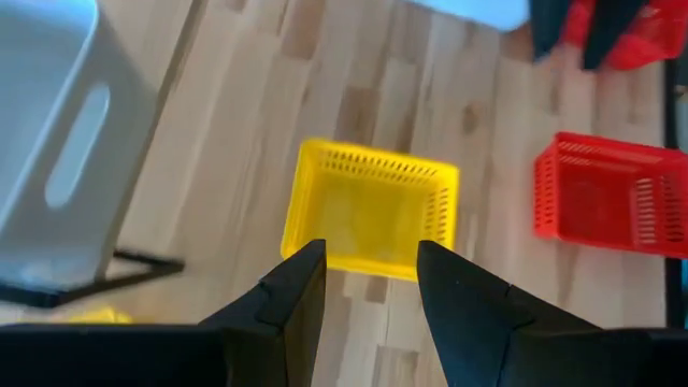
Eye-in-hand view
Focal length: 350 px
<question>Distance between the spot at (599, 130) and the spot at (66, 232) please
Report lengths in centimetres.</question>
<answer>about 54 centimetres</answer>
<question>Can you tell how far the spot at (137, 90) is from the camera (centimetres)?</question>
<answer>about 21 centimetres</answer>
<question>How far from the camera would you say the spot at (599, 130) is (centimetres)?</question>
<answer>about 43 centimetres</answer>
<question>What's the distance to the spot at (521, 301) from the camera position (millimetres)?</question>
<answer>about 67 millimetres</answer>
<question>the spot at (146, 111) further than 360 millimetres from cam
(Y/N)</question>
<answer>N</answer>
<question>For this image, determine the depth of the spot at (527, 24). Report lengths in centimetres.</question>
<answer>about 46 centimetres</answer>
